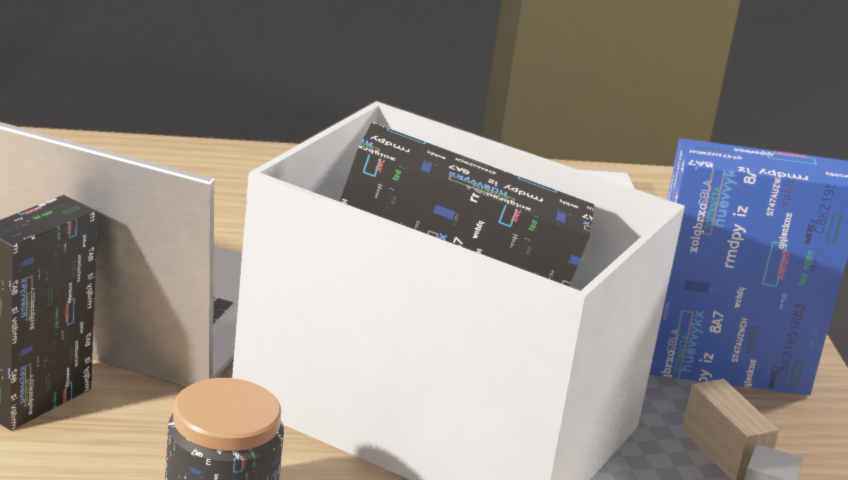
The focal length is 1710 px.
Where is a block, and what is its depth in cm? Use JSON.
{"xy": [726, 426], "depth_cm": 146.3}
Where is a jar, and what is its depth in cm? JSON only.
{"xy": [225, 432], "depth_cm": 126.3}
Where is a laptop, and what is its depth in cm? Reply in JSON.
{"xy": [138, 253], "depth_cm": 142.7}
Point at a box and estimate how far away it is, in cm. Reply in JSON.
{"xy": [752, 266], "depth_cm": 154.4}
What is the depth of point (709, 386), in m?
1.502
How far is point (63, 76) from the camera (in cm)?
356.0
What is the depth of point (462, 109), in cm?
365.9
